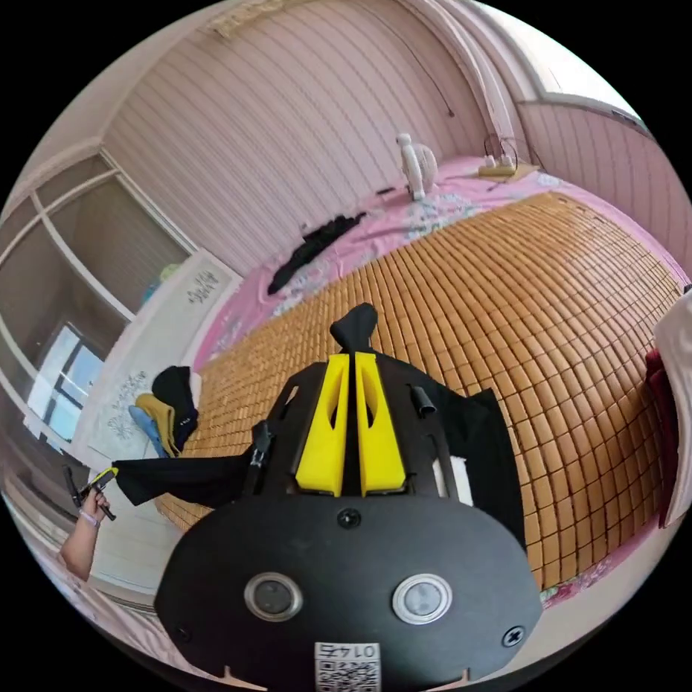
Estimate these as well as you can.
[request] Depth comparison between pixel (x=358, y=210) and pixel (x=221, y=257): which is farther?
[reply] Pixel (x=221, y=257)
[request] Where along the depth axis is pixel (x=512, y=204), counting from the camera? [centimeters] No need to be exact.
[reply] About 47 centimetres
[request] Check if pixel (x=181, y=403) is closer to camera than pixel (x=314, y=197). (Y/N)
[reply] Y
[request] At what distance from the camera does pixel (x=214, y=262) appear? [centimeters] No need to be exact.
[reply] About 170 centimetres
